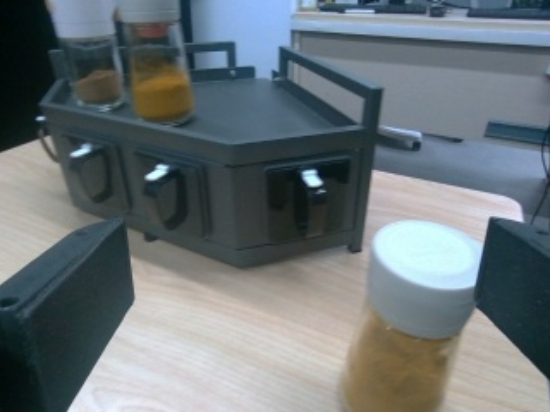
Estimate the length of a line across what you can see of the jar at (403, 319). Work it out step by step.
Real size ≈ 4.6 cm
Opposite edges: (367, 311), (460, 332)
Apparent size = √((460 − 367)² + (332 − 311)²) = 95 px
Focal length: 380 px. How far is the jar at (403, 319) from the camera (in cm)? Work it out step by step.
Distance = focal length × real size / apparent size = 380 × 4.6 / 95 = 18.4 cm
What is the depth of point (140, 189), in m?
0.38
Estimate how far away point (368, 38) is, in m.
1.47
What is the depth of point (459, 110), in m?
1.45
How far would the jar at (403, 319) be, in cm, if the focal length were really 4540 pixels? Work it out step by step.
Distance = focal length × real size / apparent size = 4540 × 4.6 / 95 = 219.8 cm
